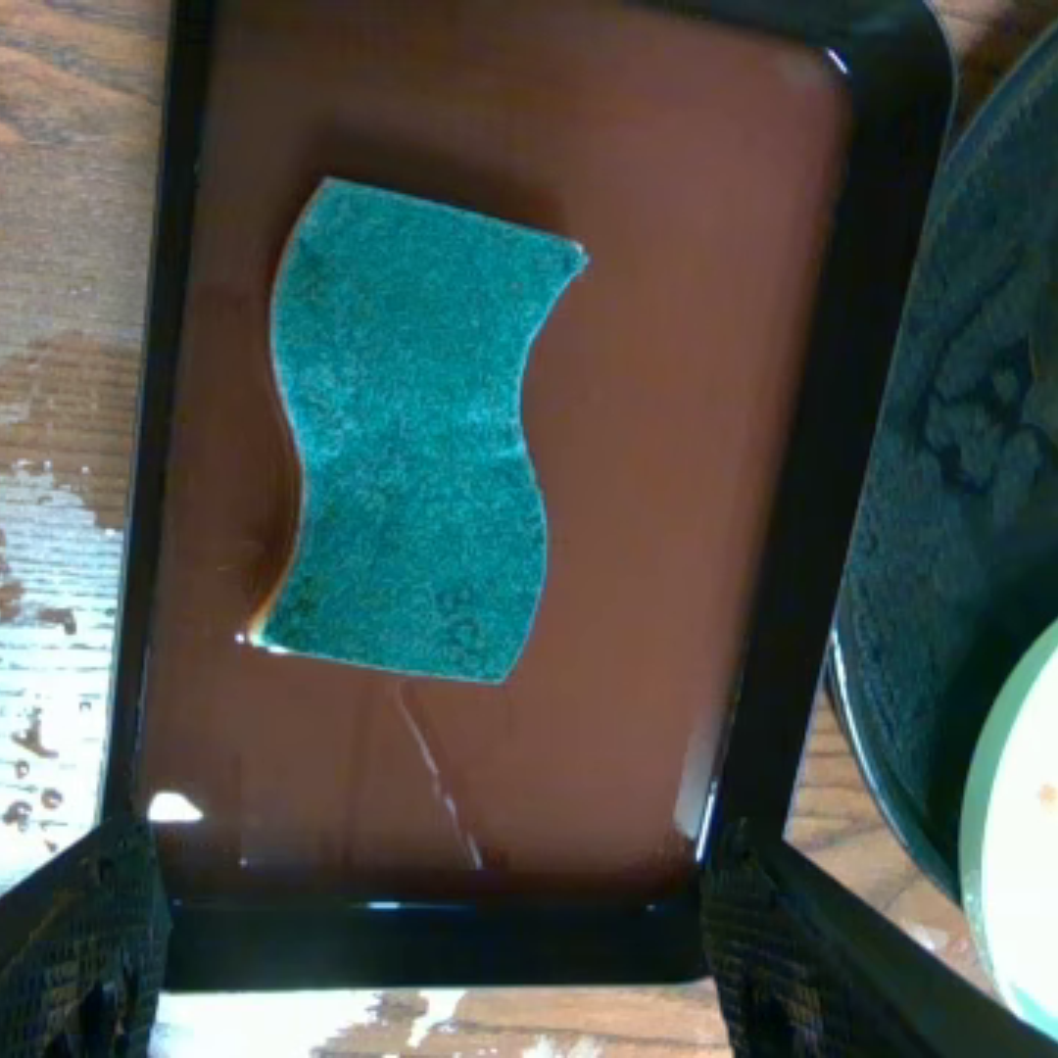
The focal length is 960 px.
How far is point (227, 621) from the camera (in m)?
0.26
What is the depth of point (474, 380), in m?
0.23
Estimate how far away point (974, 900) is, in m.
0.30
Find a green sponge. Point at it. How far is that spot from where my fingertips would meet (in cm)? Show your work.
Where the fingertips would meet: at (428, 868), depth: about 9.5 cm
Green sponge: at (418, 283), depth: about 22.6 cm
Forward = object depth - fingertip depth = 22.6 - 9.5 = 13.1 cm
Right of the fingertips: about -0.4 cm
Down from the fingertips: about -9.2 cm
Straight-line distance = sqrt(forward^2 + right^2 + down^2) = sqrt(13.1^2 + (-0.4)^2 + (-9.2)^2) = 16.0 cm
